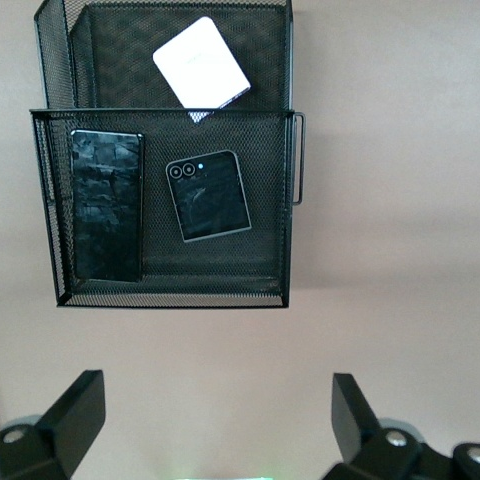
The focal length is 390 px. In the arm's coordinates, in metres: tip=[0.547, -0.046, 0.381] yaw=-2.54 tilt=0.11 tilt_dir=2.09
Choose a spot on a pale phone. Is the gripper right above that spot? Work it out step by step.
Pale phone: at (202, 61)
Where the gripper would land: (239, 222)
Error right in the image ≈ -0.043 m
Error up in the image ≈ 0.206 m
Image right, in the arm's axes = (cos(yaw), sin(yaw)) = (cos(-2.54), sin(-2.54)) = (-0.824, -0.566)
Image up, in the arm's axes = (-sin(yaw), cos(yaw)) = (0.566, -0.824)
Move = error right × image right + error up × image up = -0.043 × (-0.824, -0.566) + 0.206 × (0.566, -0.824) = (0.152, -0.145) m
Target = tip + move = (0.547, -0.046) + (0.152, -0.145) = (0.699, -0.191) m
Length of the move = √(0.152² + (-0.145)²) = 0.210 m
Lined up (within 0.02 m)? 0.210 ≥ 0.02, so no
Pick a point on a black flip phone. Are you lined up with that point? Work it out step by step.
Black flip phone: at (209, 195)
Where the gripper would land: (239, 222)
Error right in the image ≈ -0.026 m
Error up in the image ≈ 0.053 m
Image right, in the arm's axes = (cos(yaw), sin(yaw)) = (cos(-2.54), sin(-2.54)) = (-0.824, -0.566)
Image up, in the arm's axes = (-sin(yaw), cos(yaw)) = (0.566, -0.824)
Move = error right × image right + error up × image up = -0.026 × (-0.824, -0.566) + 0.053 × (0.566, -0.824) = (0.051, -0.029) m
Target = tip + move = (0.547, -0.046) + (0.051, -0.029) = (0.598, -0.075) m
Length of the move = √(0.051² + (-0.029)²) = 0.059 m
Lined up (within 0.02 m)? 0.059 ≥ 0.02, so no
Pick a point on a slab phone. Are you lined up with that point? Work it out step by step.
Slab phone: at (106, 206)
Where the gripper would land: (239, 222)
Error right in the image ≈ -0.132 m
Error up in the image ≈ 0.042 m
Image right, in the arm's axes = (cos(yaw), sin(yaw)) = (cos(-2.54), sin(-2.54)) = (-0.824, -0.566)
Image up, in the arm's axes = (-sin(yaw), cos(yaw)) = (0.566, -0.824)
Move = error right × image right + error up × image up = -0.132 × (-0.824, -0.566) + 0.042 × (0.566, -0.824) = (0.133, 0.040) m
Target = tip + move = (0.547, -0.046) + (0.133, 0.040) = (0.680, -0.006) m
Length of the move = √(0.133² + 0.040²) = 0.139 m
Lined up (within 0.02 m)? 0.139 ≥ 0.02, so no
